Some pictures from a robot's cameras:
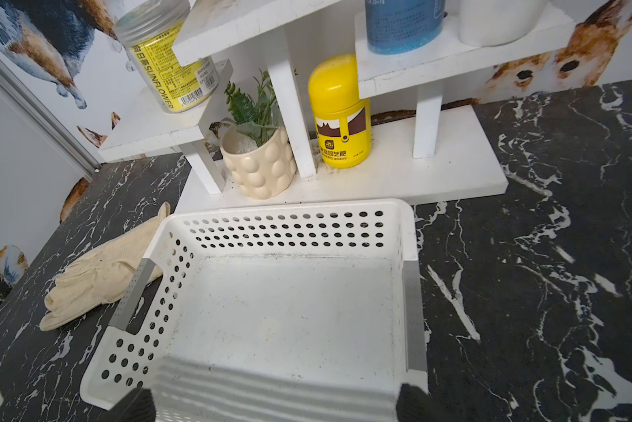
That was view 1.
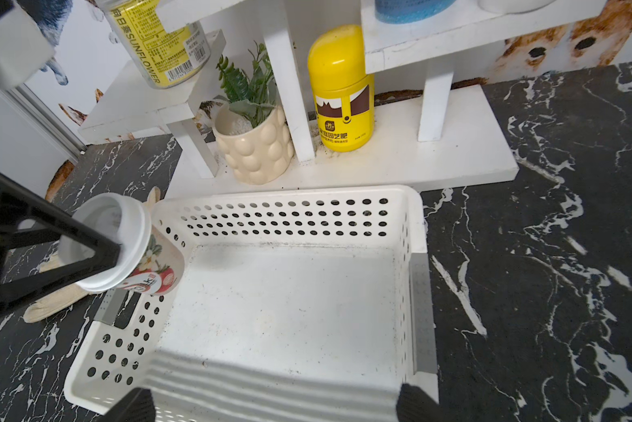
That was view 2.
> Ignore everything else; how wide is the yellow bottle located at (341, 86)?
6.8 centimetres
